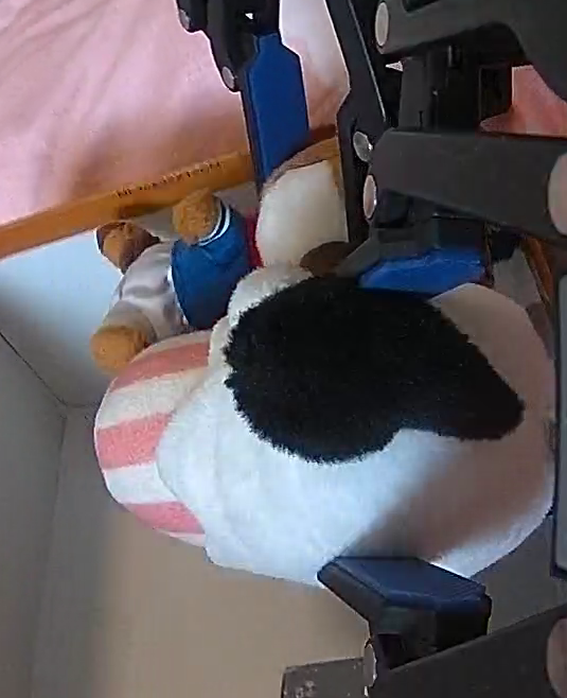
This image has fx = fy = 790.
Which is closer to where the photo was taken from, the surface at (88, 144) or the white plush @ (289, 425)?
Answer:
white plush @ (289, 425)
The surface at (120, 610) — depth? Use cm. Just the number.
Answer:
30.8
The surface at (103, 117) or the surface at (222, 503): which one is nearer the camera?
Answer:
surface at (222, 503)
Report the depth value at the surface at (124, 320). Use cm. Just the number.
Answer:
23.3
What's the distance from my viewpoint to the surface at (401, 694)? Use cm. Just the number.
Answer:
9.1
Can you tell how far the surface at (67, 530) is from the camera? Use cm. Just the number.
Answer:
34.1
